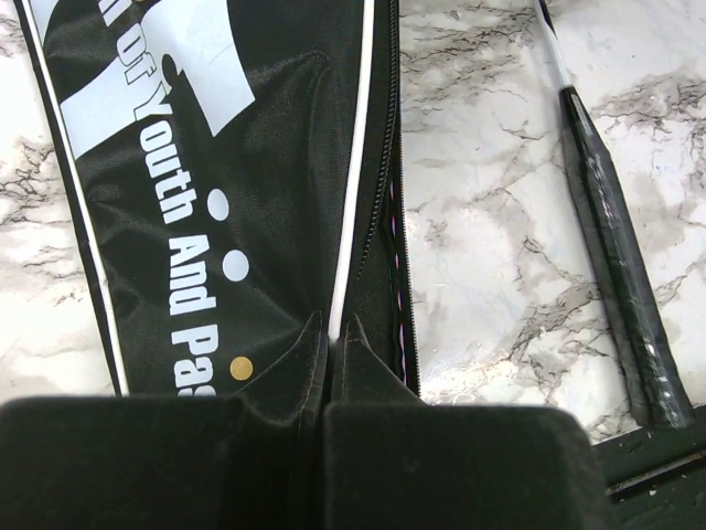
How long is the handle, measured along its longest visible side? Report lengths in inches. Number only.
8
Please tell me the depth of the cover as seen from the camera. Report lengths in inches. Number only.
6
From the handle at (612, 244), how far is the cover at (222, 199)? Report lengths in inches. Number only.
9
